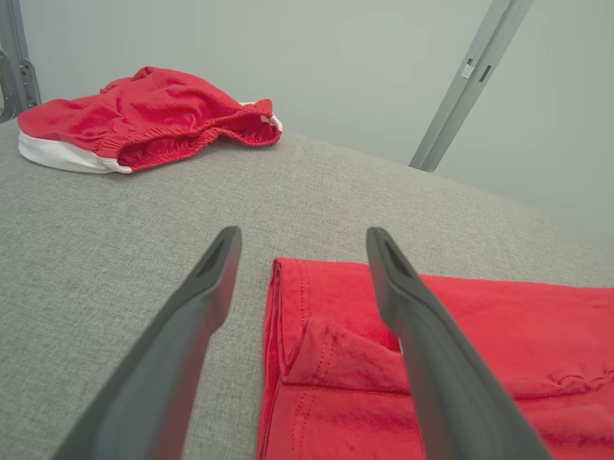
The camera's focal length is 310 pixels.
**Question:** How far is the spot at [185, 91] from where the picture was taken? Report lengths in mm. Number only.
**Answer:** 324

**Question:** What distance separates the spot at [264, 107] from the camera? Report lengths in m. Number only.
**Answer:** 0.352

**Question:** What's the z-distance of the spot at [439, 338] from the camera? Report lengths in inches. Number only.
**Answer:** 2.8

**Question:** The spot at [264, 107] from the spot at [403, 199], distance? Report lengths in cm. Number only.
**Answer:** 18.7

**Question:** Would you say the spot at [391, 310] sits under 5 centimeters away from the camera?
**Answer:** no

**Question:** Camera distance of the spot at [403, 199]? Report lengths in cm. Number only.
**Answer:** 34.5

